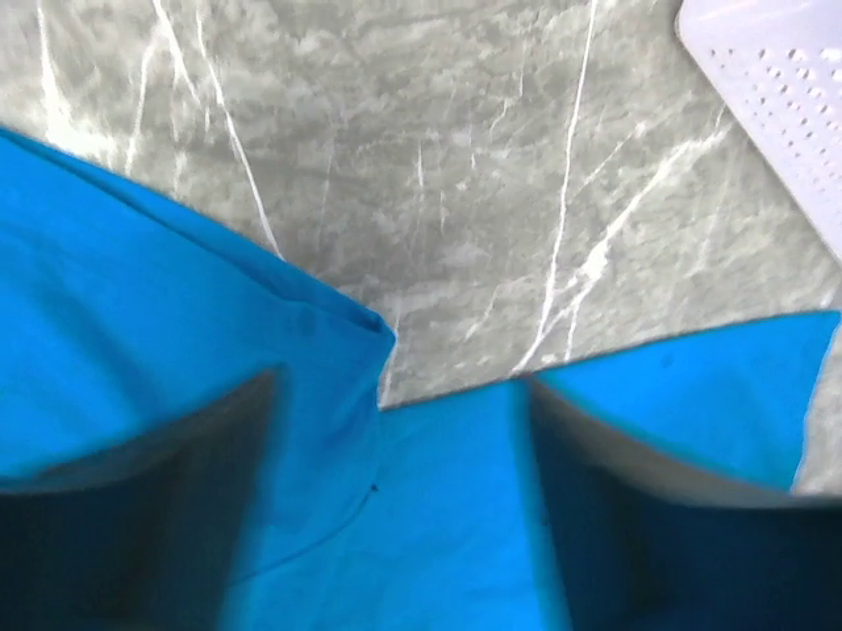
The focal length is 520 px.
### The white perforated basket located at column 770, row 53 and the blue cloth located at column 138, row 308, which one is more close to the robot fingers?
the blue cloth

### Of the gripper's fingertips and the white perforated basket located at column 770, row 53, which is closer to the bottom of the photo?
the gripper's fingertips

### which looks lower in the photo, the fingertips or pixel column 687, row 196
the fingertips

